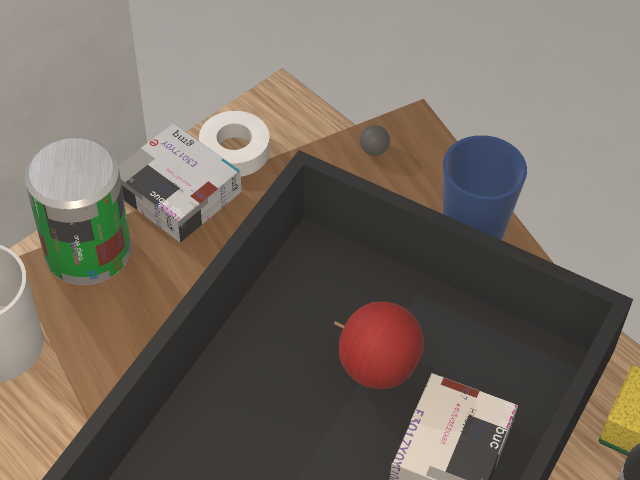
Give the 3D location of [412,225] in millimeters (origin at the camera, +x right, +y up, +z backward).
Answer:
(76, 12, -1066)

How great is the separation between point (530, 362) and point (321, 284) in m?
0.185

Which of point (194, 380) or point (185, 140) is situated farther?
point (185, 140)

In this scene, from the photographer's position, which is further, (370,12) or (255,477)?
(370,12)

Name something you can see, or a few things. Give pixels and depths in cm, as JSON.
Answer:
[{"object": "ball", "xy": [374, 140], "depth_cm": 116.8}, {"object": "cup", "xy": [483, 177], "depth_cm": 109.1}]

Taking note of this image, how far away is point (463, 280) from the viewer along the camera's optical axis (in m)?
1.083

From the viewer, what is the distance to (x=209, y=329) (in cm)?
104.6

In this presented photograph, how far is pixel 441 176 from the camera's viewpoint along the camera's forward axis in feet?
3.858

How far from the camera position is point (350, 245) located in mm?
1123

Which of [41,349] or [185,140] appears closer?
[41,349]

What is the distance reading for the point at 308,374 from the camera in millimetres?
1044

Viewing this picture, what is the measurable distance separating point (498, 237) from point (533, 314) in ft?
0.229

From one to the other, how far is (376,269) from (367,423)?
5.88 inches

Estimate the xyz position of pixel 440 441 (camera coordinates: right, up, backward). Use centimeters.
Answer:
(9.1, -15.2, -97.8)

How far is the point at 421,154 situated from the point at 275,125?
0.139m

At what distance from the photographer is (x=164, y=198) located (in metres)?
1.115

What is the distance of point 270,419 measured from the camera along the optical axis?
1018mm

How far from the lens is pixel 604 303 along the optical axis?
100.9cm
